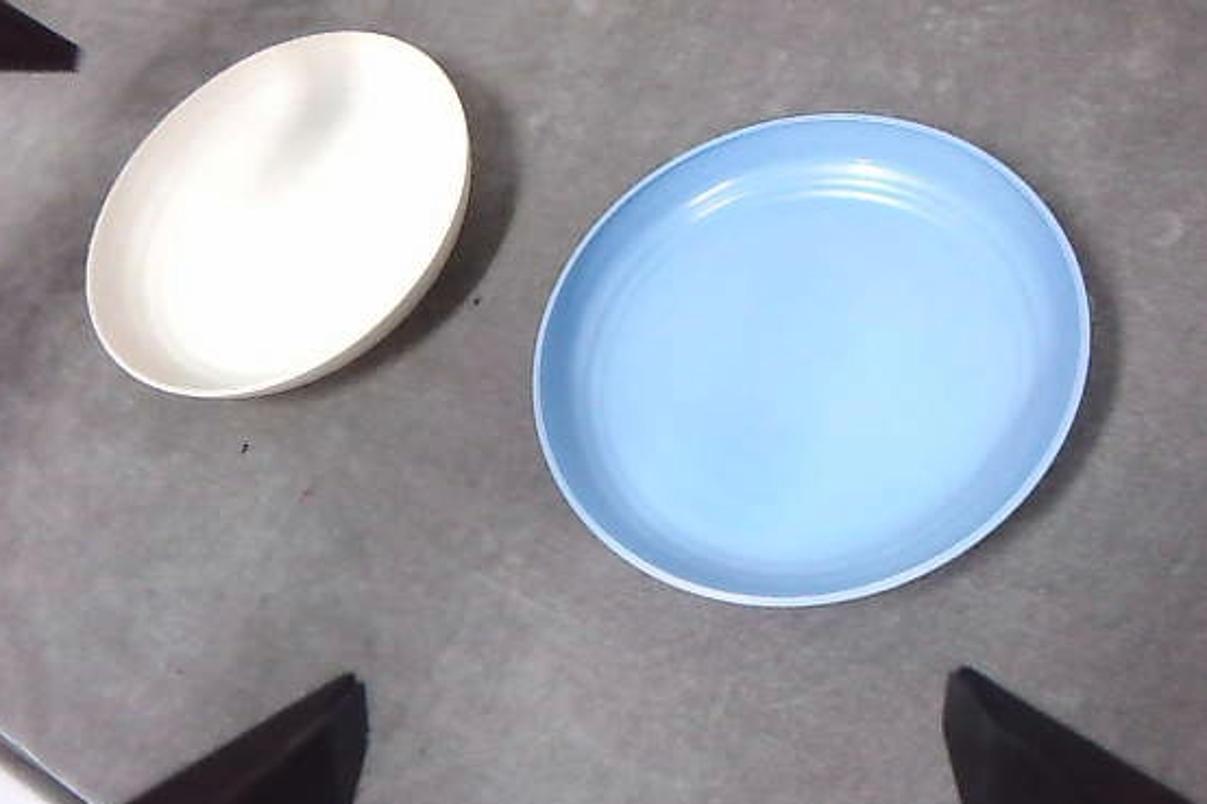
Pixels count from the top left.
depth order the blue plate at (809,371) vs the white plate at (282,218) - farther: white plate
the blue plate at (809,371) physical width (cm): 19.7
